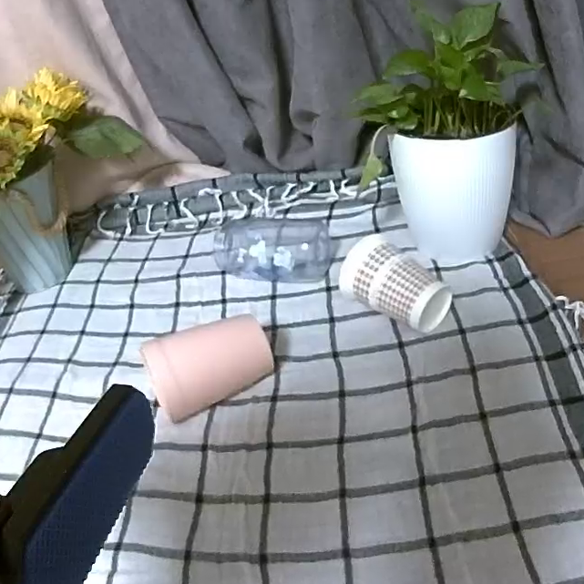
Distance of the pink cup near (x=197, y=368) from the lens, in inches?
roughly 17.1 in
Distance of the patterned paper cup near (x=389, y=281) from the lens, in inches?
roughly 20.2 in
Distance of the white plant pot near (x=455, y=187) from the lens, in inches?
roughly 21.9 in
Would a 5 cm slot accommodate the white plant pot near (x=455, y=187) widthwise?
no
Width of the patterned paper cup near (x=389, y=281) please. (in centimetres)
roughly 5.8 cm
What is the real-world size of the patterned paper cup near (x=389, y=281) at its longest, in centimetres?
roughly 11.1 cm
